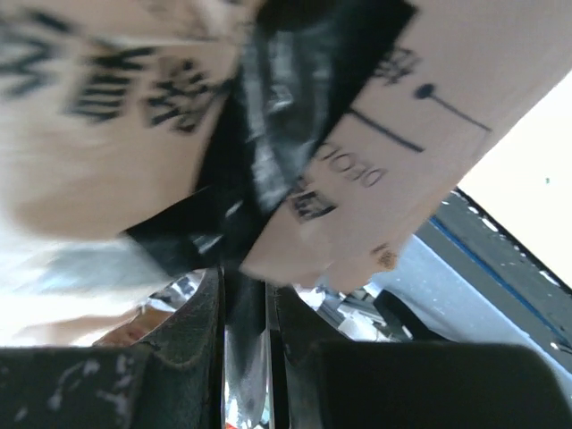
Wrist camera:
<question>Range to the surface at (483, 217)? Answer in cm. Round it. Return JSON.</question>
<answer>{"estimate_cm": 32}</answer>
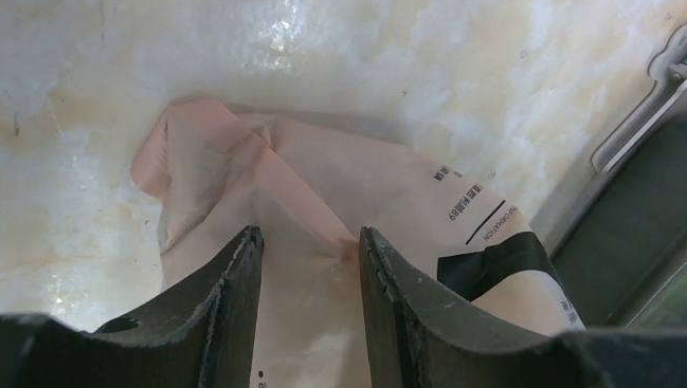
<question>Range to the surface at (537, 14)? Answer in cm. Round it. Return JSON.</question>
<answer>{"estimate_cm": 20}</answer>
